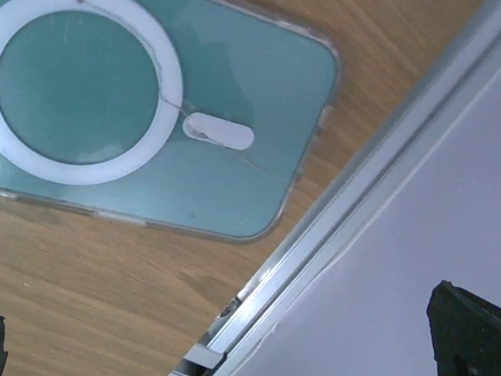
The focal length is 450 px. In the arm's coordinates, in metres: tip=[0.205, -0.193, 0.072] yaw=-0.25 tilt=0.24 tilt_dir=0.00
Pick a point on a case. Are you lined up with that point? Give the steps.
Case: at (71, 76)
Going straight down, the gripper lands at: (174, 195)
Gap right in the picture ≈ -0.028 m
Gap up in the picture ≈ 0.040 m
Picture right, in the arm's axes = (cos(yaw), sin(yaw)) = (cos(-0.25), sin(-0.25)) = (0.969, -0.247)
Picture up, in the arm's axes = (-sin(yaw), cos(yaw)) = (0.247, 0.969)
Move = gap right × picture right + gap up × picture up = -0.028 × (0.969, -0.247) + 0.040 × (0.247, 0.969) = (-0.017, 0.046) m
Goal = tip + move = (0.205, -0.193) + (-0.017, 0.046) = (0.188, -0.147) m
Distance to move = √((-0.017)² + 0.046²) = 0.049 m
Lined up (within 0.02 m)? 0.049 ≥ 0.02, so no
